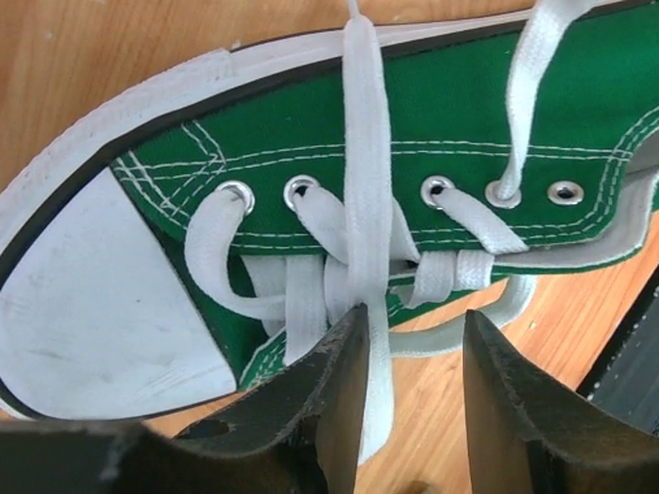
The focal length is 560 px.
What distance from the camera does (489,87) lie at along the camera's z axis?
0.15m

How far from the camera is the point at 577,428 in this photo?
71mm

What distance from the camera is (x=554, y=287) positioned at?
9.28 inches

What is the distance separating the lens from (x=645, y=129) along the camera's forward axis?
0.493 ft

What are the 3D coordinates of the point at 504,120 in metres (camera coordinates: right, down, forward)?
(0.048, -0.035, 0.149)

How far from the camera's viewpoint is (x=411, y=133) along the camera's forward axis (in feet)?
0.49

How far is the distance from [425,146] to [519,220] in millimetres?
32

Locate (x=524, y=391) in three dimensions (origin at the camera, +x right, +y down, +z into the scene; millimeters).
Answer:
(32, 24, 87)

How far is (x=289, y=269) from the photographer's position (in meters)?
0.15

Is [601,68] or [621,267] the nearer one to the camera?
[601,68]

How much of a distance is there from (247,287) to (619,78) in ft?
0.39

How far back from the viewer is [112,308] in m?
0.14

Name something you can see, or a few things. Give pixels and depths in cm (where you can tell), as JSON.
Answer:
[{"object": "loose white lace", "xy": [369, 170]}, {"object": "green shoe", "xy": [588, 92], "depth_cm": 15.1}]

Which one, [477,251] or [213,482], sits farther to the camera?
[477,251]

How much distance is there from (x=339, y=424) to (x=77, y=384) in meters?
0.09

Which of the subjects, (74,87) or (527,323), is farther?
(527,323)

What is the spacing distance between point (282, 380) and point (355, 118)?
0.226 ft

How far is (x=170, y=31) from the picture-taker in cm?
15.9
